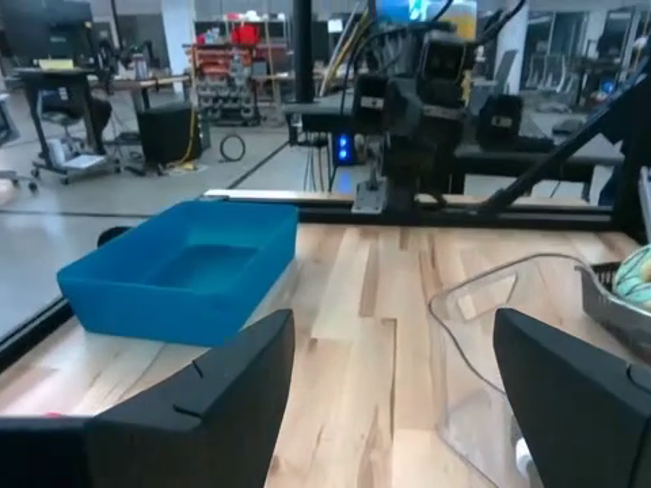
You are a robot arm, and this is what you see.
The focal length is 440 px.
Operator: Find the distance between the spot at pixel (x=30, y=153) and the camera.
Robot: 4.415 m
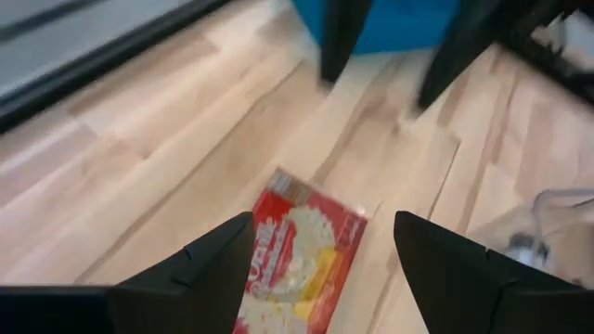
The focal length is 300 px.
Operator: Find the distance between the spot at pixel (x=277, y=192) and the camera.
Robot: 0.296 m
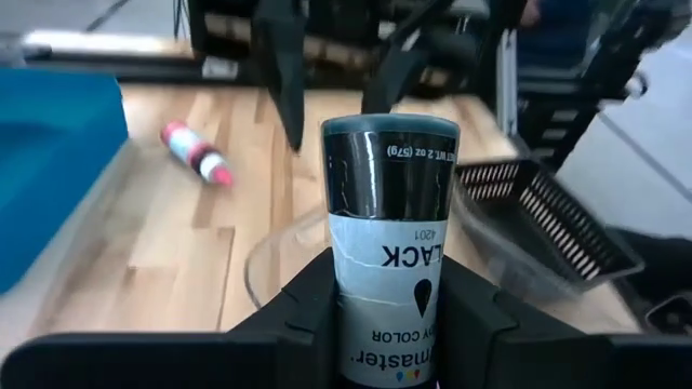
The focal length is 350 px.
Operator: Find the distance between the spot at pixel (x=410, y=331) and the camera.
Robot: 0.071 m
